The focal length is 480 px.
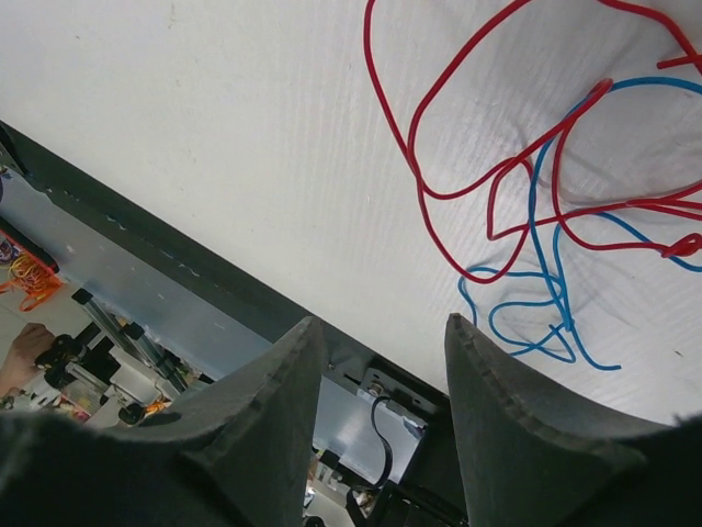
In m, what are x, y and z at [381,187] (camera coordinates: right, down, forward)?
(0.014, -0.036, 0.223)

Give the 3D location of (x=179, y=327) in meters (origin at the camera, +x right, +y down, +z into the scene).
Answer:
(-0.251, 0.093, 0.708)

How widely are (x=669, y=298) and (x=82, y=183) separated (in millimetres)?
475

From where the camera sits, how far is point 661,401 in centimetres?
22.4

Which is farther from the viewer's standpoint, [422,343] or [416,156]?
[422,343]

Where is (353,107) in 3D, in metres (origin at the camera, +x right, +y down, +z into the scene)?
(0.001, -0.065, 0.195)

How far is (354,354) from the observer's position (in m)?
0.41

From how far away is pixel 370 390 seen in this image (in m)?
0.43

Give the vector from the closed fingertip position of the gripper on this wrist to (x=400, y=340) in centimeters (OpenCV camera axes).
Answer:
(2.7, 3.7, 18.6)

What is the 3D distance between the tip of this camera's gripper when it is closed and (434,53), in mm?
91

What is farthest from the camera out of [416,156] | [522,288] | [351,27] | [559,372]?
[559,372]

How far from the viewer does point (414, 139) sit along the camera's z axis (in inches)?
7.47

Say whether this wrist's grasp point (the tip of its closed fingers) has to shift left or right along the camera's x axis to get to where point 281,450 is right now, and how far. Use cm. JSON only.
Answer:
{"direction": "left", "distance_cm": 2.2}

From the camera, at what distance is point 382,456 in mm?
649

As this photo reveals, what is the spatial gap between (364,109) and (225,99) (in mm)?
84

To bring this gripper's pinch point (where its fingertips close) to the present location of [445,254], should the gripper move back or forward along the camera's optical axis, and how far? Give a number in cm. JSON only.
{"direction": "forward", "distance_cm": 8.3}

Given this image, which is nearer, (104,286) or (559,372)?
(559,372)

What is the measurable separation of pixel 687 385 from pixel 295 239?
0.23m

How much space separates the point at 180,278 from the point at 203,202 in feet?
0.65

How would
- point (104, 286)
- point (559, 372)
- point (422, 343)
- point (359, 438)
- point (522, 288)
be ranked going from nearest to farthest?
1. point (522, 288)
2. point (559, 372)
3. point (422, 343)
4. point (359, 438)
5. point (104, 286)

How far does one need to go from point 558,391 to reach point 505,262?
0.14 meters

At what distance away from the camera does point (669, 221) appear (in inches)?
5.99

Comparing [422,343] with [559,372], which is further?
[422,343]

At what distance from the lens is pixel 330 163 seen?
23.1 cm

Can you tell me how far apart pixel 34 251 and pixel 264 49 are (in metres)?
0.79

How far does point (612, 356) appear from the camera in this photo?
0.721 ft

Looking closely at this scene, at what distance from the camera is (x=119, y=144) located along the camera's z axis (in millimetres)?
344
